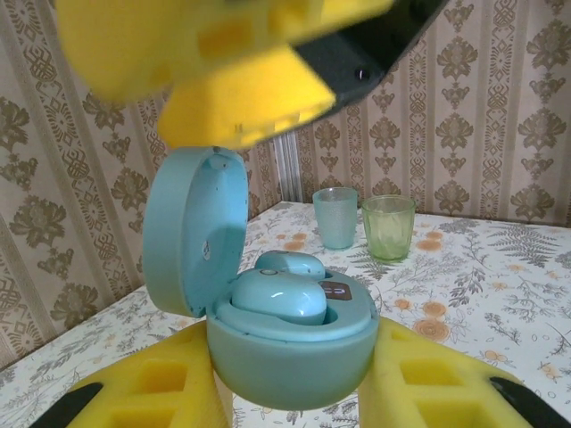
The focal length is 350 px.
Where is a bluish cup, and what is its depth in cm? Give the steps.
Position in the image: (336, 217)
Opposite edges: (335, 187), (335, 249)
Span in the image = 249 − 187 = 62 px
True span ≈ 11.2 cm
Depth = focal length × true span ÷ span in the image = 350 × 11.2 ÷ 62 = 63.2 cm
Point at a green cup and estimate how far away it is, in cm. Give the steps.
Position in the image: (388, 227)
Opposite edges: (388, 195), (388, 260)
Span in the image = 260 − 195 = 65 px
True span ≈ 10.8 cm
Depth = focal length × true span ÷ span in the image = 350 × 10.8 ÷ 65 = 58.2 cm
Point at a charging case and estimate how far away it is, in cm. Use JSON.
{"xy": [294, 356], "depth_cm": 6.2}
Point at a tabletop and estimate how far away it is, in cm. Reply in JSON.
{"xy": [500, 294], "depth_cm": 44.7}
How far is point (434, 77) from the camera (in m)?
0.663
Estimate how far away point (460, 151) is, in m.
0.684
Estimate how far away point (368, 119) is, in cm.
76.4
